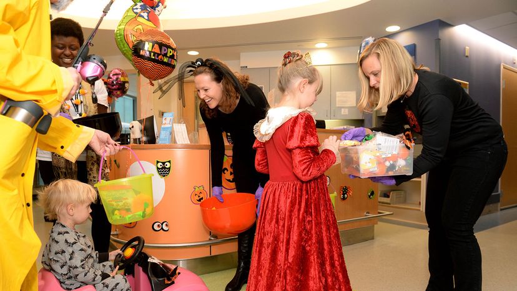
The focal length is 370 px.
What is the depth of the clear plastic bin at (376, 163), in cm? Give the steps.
Endpoints: (340, 163), (413, 157)
True span ≈ 30.7 cm
Span in the image = √((413 − 340)² + (163 − 157)²) = 73 px
Distance = focal length × true span / span in the image = 370 × 30.7 / 73 = 155.6 cm
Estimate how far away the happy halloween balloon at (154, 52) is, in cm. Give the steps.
Endpoints: (152, 29), (152, 82)
True span ≈ 33.2 cm
Span in the image = 82 − 29 = 53 px
Distance = focal length × true span / span in the image = 370 × 33.2 / 53 = 231.8 cm
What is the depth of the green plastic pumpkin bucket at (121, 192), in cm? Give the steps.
Endpoints: (124, 145), (124, 224)
True span ≈ 37.1 cm
Span in the image = 224 − 145 = 79 px
Distance = focal length × true span / span in the image = 370 × 37.1 / 79 = 173.8 cm
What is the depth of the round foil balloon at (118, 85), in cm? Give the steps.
Endpoints: (116, 68), (116, 99)
True span ≈ 23.6 cm
Span in the image = 99 − 68 = 31 px
Distance = focal length × true span / span in the image = 370 × 23.6 / 31 = 281.7 cm
